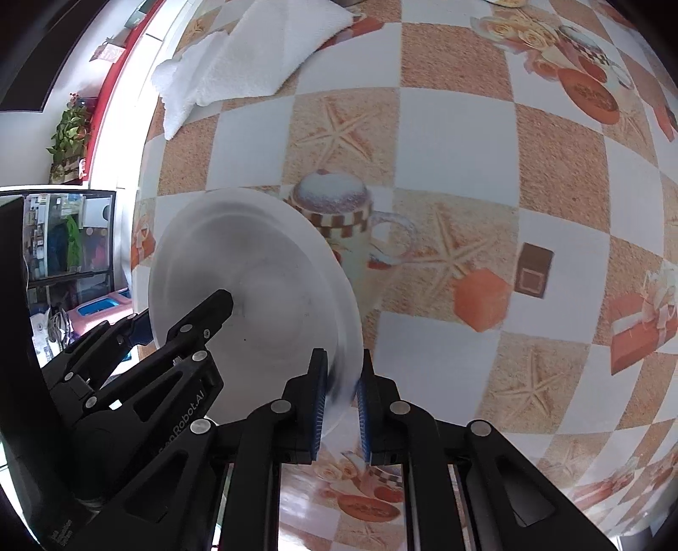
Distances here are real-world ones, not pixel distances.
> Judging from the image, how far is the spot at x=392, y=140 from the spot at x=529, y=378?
7.0 inches
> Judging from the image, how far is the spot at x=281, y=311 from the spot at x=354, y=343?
2.0 inches
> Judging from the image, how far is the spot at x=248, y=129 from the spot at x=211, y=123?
2.0 inches
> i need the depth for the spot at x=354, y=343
4.1 inches
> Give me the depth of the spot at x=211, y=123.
7.3 inches
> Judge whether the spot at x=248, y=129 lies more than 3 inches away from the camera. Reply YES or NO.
YES
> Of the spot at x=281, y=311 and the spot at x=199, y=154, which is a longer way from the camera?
the spot at x=199, y=154
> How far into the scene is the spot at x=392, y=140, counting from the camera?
5.6 inches
